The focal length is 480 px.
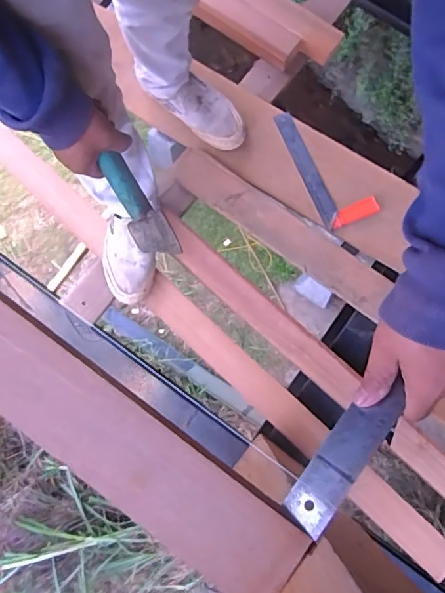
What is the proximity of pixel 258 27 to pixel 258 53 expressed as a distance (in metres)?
0.055

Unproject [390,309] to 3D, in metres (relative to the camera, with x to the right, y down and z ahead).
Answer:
(0.124, 0.010, 0.350)

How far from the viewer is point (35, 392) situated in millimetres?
375

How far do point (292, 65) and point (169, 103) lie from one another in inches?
12.07

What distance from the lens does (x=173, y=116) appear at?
109.5 cm

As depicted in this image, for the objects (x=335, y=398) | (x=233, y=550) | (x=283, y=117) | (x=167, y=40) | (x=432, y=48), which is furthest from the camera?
(x=283, y=117)

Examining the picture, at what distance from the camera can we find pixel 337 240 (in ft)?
3.387

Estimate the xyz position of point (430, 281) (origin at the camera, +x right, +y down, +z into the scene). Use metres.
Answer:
(0.139, -0.010, 0.317)

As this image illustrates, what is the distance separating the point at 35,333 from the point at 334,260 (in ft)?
2.434

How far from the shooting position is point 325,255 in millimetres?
1016

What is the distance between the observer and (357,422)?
382mm

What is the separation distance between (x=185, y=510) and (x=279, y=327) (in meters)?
0.657

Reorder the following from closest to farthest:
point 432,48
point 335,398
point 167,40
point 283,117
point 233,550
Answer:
point 432,48 < point 233,550 < point 167,40 < point 335,398 < point 283,117

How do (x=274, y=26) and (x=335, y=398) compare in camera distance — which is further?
(x=274, y=26)

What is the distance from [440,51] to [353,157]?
0.862 meters

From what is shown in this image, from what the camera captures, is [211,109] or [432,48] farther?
[211,109]

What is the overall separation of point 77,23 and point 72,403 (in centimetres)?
43.3

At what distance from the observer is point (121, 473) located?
1.210 ft

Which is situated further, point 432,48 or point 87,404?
point 87,404

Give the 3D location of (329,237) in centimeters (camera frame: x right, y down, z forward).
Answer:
(23.1, -12.7, 102.6)

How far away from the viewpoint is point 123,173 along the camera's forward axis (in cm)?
59.5

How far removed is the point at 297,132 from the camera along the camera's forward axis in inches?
42.30

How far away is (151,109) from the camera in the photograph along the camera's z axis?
1108mm
